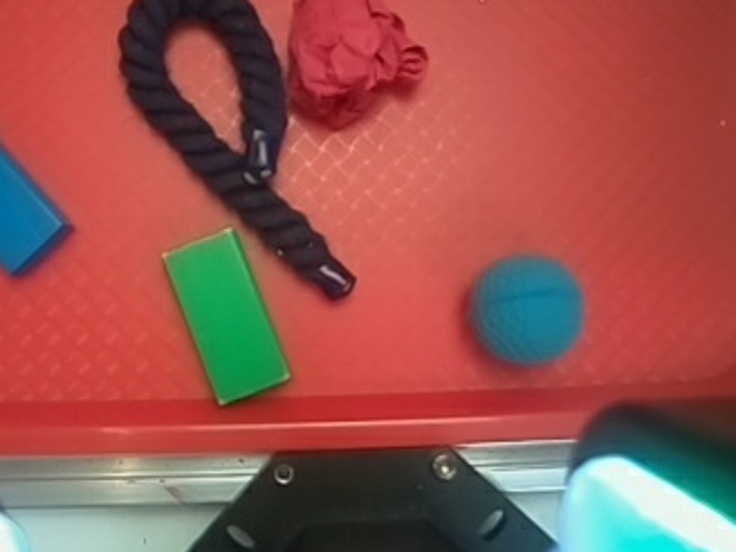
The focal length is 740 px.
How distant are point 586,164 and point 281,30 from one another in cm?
13.3

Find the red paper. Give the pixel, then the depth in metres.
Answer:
(351, 50), 0.280 metres

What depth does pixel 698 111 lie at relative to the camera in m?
0.31

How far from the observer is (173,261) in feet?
0.91

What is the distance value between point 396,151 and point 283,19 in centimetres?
7.0

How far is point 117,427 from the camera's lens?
0.27m

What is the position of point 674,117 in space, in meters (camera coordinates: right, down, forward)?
(0.124, -0.064, 0.305)

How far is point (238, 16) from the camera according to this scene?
28.3 cm

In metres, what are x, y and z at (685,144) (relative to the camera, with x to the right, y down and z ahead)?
(0.129, -0.053, 0.305)

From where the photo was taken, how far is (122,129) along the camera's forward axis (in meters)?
0.28

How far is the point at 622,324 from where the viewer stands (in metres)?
0.30

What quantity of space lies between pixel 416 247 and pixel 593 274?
7.1cm

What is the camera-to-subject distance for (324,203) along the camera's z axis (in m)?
0.29

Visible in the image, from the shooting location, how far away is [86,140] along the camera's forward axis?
0.930 ft

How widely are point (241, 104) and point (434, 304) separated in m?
0.11
